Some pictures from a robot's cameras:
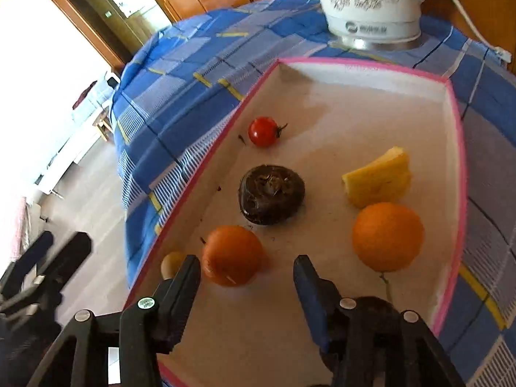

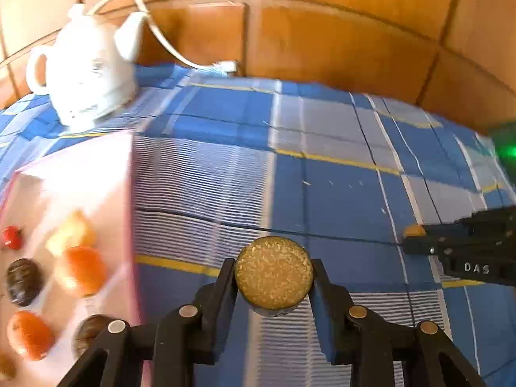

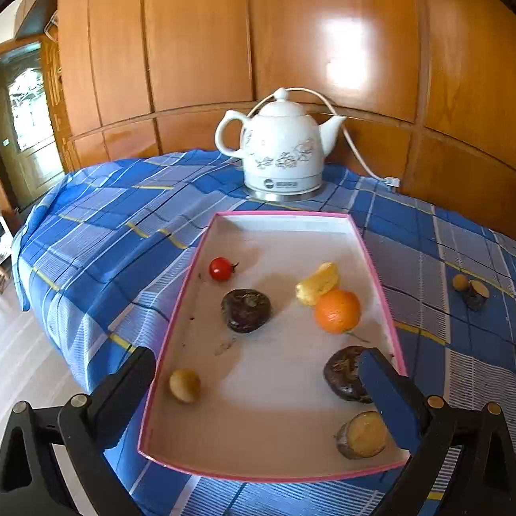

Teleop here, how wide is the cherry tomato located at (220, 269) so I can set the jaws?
About 2.7 centimetres, judging by the image.
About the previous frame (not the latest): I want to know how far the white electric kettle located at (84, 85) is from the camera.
It's about 22.8 centimetres away.
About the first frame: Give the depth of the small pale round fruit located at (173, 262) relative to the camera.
Depth: 14.6 centimetres.
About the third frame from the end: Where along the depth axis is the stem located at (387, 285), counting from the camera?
Looks like 10.7 centimetres.
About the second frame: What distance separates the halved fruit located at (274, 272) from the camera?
10.0 centimetres.
